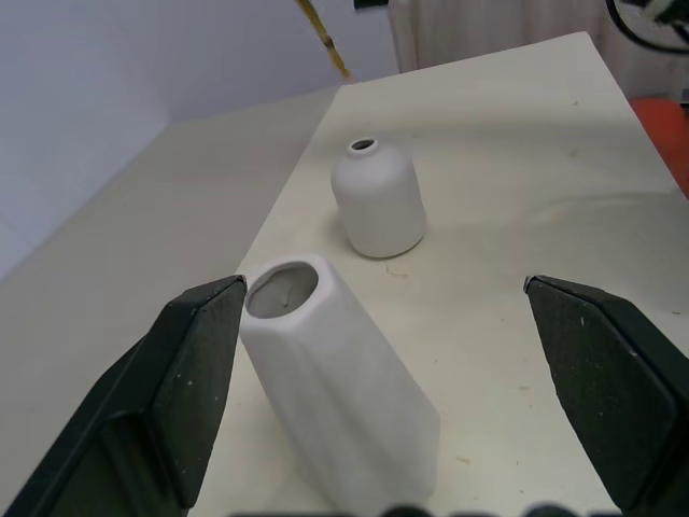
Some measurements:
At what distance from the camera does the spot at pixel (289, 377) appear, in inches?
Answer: approx. 6.1 in
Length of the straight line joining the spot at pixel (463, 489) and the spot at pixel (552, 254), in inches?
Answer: approx. 7.2 in
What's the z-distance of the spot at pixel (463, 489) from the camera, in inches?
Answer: approx. 8.6 in
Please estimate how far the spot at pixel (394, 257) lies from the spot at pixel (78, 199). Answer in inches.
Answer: approx. 23.4 in
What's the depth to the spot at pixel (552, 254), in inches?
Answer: approx. 12.5 in
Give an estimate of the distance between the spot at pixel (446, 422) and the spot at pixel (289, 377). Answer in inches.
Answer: approx. 5.2 in
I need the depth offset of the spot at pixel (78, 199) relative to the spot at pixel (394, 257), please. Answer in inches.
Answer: approx. 13.0 in
